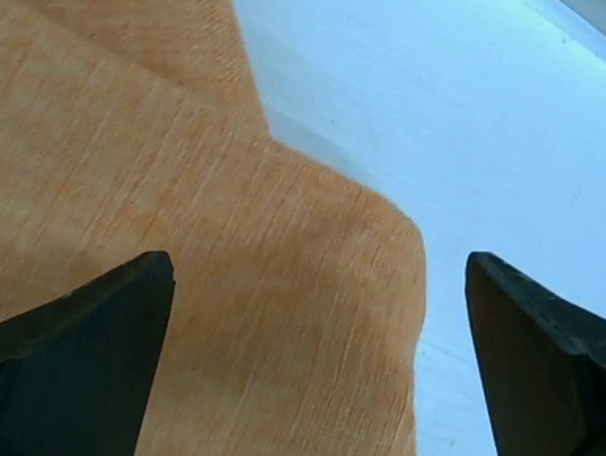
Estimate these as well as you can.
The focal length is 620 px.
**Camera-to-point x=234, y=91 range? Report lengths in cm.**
About 22.0 cm.

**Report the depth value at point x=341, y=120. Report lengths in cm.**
It's about 25.2 cm away.

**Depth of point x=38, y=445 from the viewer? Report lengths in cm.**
Its depth is about 9.0 cm.

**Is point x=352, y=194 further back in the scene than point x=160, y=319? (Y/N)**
Y

